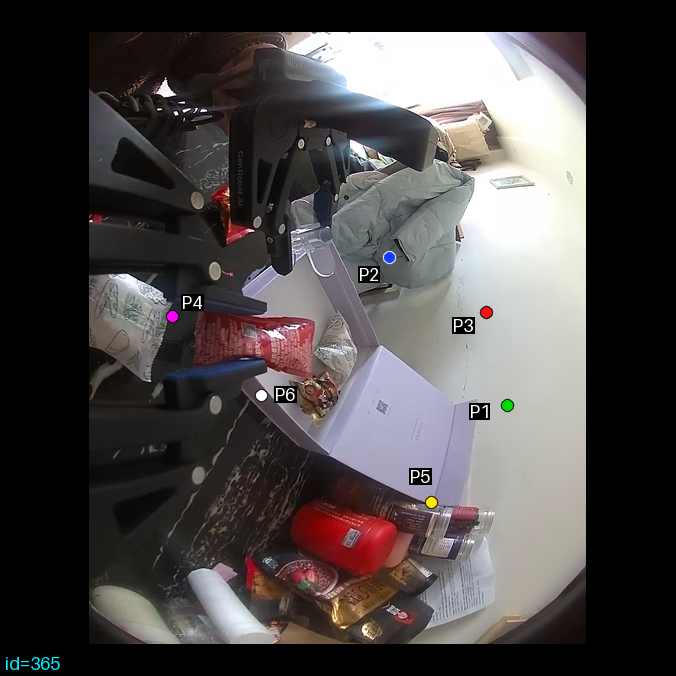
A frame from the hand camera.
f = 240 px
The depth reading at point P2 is 33.3 in.
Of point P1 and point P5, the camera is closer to point P5.
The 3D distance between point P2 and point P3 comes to 16.5 in.
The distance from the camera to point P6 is 9.5 in.
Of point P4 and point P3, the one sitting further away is point P3.
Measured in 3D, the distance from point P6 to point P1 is 22.3 in.
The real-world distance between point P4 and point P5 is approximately 18.5 in.
